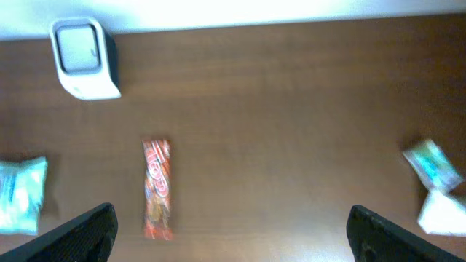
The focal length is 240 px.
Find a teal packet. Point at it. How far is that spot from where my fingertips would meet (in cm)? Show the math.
Where the fingertips would meet: pixel (230, 216), depth: about 9.5 cm
Teal packet: pixel (440, 178), depth: about 41.4 cm
Forward = object depth - fingertip depth = 41.4 - 9.5 = 31.9 cm
Right of the fingertips: about 37.2 cm
Down from the fingertips: about 5.1 cm
Straight-line distance = sqrt(forward^2 + right^2 + down^2) = sqrt(31.9^2 + 37.2^2 + 5.1^2) = 49.3 cm
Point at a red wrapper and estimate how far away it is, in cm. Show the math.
Pixel: (157, 230)
Opposite edges: (156, 140), (158, 238)
Size in pixels = sqrt((158 - 156)^2 + (238 - 140)^2) = 98 px
Actual size: about 18.2 cm
Depth = focal length * actual size / size in pixels = 240 * 18.2 / 98 = 44.6 cm
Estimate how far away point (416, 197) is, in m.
0.447
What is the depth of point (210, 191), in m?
0.446
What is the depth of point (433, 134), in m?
0.472
